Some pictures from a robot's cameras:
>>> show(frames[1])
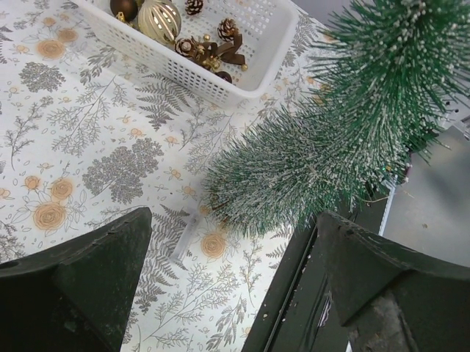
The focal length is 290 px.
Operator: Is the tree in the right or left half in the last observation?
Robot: right
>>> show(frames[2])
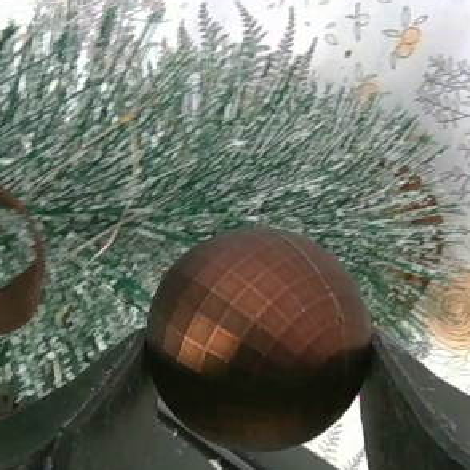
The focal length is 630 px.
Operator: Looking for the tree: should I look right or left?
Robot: left
